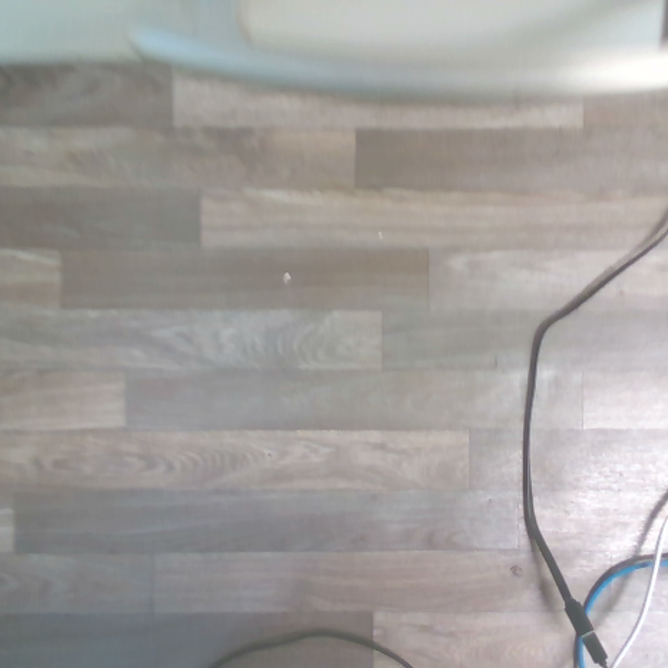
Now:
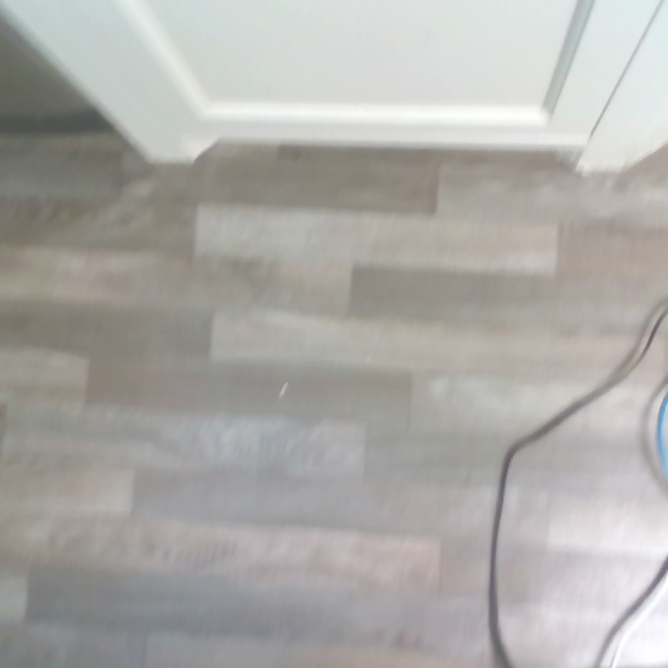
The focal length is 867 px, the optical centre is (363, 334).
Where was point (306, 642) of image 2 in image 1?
[330, 548]
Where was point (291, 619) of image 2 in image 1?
[313, 525]
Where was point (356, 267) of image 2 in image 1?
[360, 132]
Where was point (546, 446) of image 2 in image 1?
[579, 321]
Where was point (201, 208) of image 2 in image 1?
[176, 71]
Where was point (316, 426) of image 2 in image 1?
[325, 316]
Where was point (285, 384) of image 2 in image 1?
[288, 272]
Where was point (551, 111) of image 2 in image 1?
out of view
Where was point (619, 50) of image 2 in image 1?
out of view
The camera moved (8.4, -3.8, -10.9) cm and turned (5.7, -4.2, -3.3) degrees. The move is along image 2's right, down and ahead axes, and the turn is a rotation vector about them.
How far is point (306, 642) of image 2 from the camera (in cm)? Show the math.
In image 1: (330, 548)
Lens distortion: small
Corrected for the turn = (330, 548) rotated by (-5.7, 4.2, 3.3) degrees = (378, 641)
Shift in x = 378 - 306 = 72 px
Pixels from centre = 378 - 363 = 15 px
Depth = (focal length * move right - pixels from centre * move ahead) / shift = (867 * 8.4 - 15 * (-10.9)) / 72 = (7282.8 - (-163.5)) / 72 = 7446.3 / 72 = 103.4 cm
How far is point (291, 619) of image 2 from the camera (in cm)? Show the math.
In image 1: (313, 525)
Lens distortion: small
Corrected for the turn = (313, 525) rotated by (-5.7, 4.2, 3.3) degrees = (362, 616)
Shift in x = 362 - 291 = 71 px
Pixels from centre = 362 - 363 = -1 px
Depth = (focal length * move right - pixels from centre * move ahead) / shift = (867 * 8.4 - (-1) * (-10.9)) / 71 = (7282.8 - 10.9) / 71 = 7271.9 / 71 = 102.4 cm
